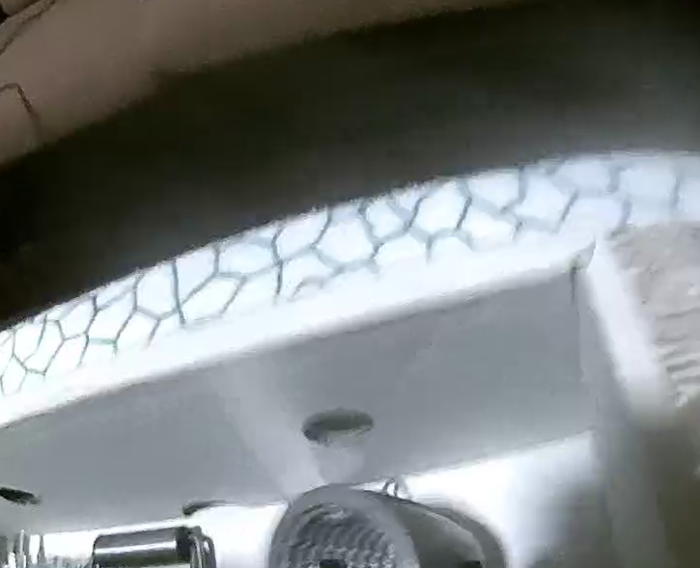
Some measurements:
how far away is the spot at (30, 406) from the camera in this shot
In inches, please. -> 6.3 in
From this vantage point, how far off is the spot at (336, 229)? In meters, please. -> 0.308 m
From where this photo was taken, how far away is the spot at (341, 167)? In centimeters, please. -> 84.4 cm
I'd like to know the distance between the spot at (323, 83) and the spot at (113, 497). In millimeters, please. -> 629 mm
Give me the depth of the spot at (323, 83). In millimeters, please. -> 736 mm
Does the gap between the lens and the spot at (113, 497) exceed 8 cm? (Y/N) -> Y
